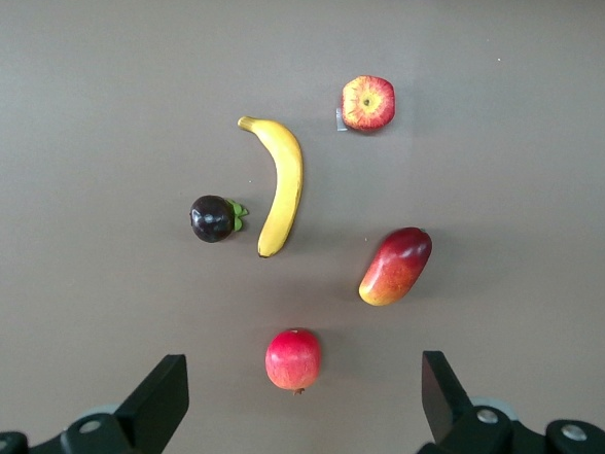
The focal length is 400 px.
Seen from the wrist camera, is moving the dark purple mangosteen toward the red-and-yellow mango a move to the right or to the left?
A: left
B: right
B
In this image, would the small red apple be right or left of the dark purple mangosteen?
A: left
B: right
B
robot gripper, avoid the small red apple: which vertical image direction?
A: down
B: up
A
How do I get the red-and-yellow mango @ column 396, row 265 to the location of the pinkish-red pomegranate @ column 293, row 357? Answer in camera directions: left/right, up/down, forward/back.
A: 133 millimeters left, 125 millimeters down, 17 millimeters forward
B: 133 millimeters right, 125 millimeters down, 17 millimeters forward
C: 133 millimeters right, 125 millimeters up, 17 millimeters forward
D: 133 millimeters left, 125 millimeters up, 17 millimeters forward
A
As seen in the frame, should the red-and-yellow mango be carried up or down to reach the long yellow banana?
A: up
B: down
A
For a robot that picked up the long yellow banana, which way would it carry it to reach the red-and-yellow mango, left or right in the frame?
A: right
B: left
A
